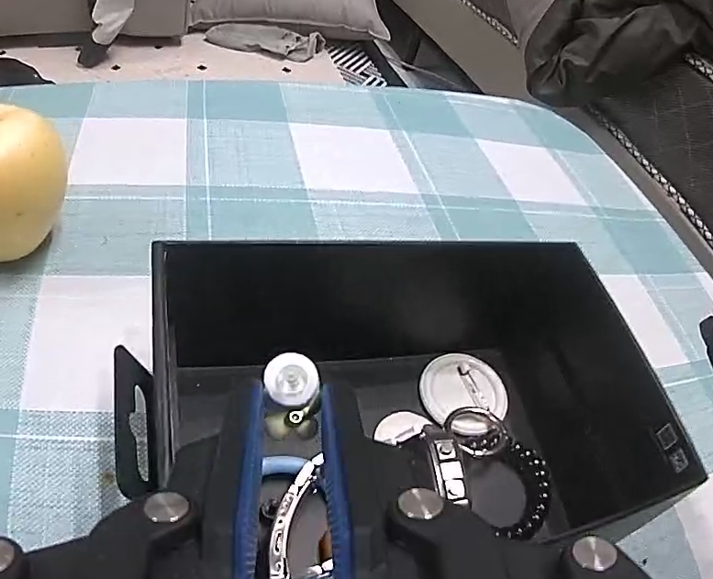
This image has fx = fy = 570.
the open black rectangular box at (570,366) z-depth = 229 millimeters.
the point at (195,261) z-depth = 180 millimeters.
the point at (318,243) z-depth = 190 millimeters.
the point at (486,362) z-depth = 265 millimeters.
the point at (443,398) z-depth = 242 millimeters.
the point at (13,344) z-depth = 208 millimeters.
